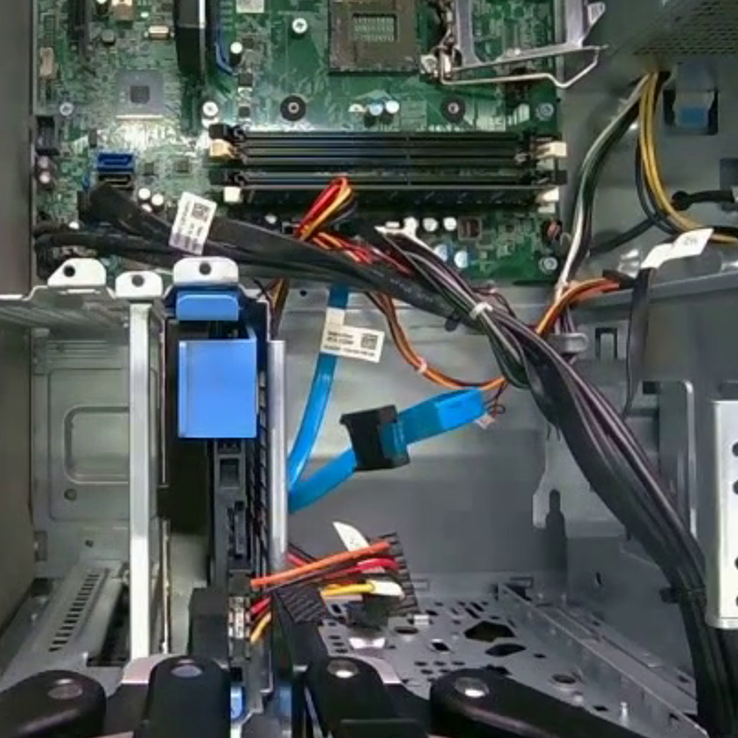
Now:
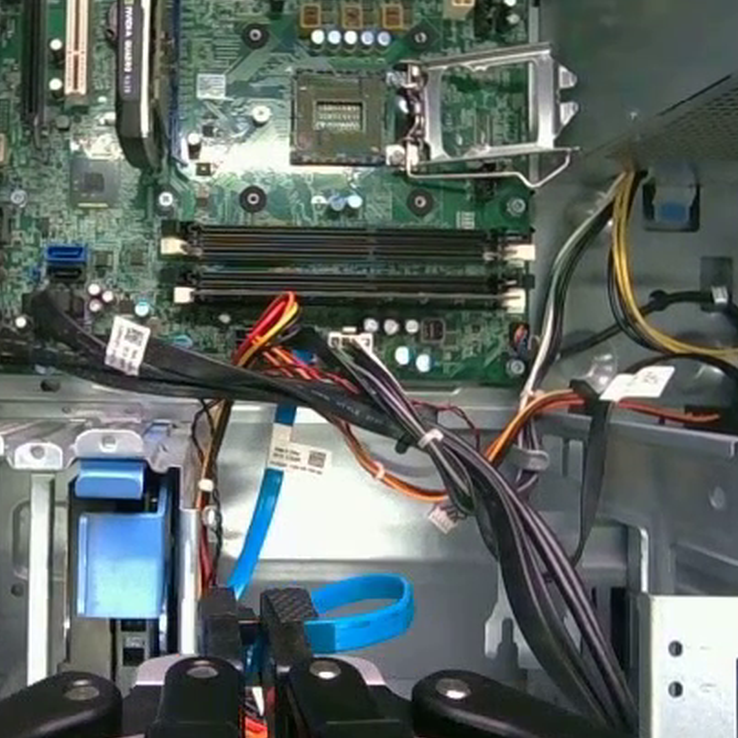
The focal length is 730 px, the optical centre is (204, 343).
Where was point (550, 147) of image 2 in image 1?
[578, 47]
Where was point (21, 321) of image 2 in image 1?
[74, 225]
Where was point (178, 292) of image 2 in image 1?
[228, 191]
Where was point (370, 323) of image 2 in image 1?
[410, 221]
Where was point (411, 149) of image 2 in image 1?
[443, 57]
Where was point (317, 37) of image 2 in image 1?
out of view
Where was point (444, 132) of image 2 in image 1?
[474, 41]
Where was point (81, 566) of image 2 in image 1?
[181, 389]
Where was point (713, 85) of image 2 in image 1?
out of view
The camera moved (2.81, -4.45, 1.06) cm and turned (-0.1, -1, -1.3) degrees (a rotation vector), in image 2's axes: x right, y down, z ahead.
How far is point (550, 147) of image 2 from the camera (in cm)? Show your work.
Same point in image 1: (578, 47)
Lens distortion: small
Without the rotation = (578, 47) rotated by (0.1, 1, 1.3) degrees = (601, 52)
Parallax in y = 52 - 147 = -95 px
Pixels from centre = 52 - 343 = -291 px
Depth = (focal length · move down - pixels from centre · move ahead) / parallax = (730 · (-4.45) - (-291) · 1.06) / (-95) = (-3248.5 - (-308.46)) / (-95) = -2940.04 / (-95) = 30.9 cm
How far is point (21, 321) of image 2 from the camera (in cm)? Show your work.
Same point in image 1: (74, 225)
Lens distortion: small
Without the rotation = (74, 225) rotated by (0.1, 1, 1.3) degrees = (90, 221)
Parallax in y = 221 - 321 = -100 px
Pixels from centre = 221 - 343 = -122 px
Depth = (focal length · move down - pixels from centre · move ahead) / parallax = (730 · (-4.45) - (-122) · 1.06) / (-100) = (-3248.5 - (-129.32)) / (-100) = -3119.18 / (-100) = 31.2 cm
